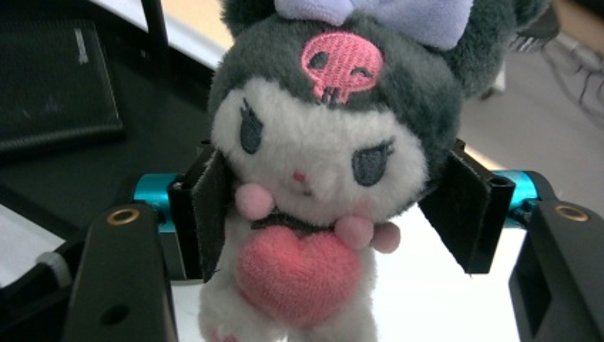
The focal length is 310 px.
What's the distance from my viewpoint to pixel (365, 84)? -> Roughly 0.080 m
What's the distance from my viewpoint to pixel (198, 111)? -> Roughly 0.256 m
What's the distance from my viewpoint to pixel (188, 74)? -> Roughly 0.258 m
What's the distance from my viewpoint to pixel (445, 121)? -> Roughly 0.082 m
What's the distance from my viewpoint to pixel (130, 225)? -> Roughly 0.065 m
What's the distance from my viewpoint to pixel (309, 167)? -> Roughly 0.084 m
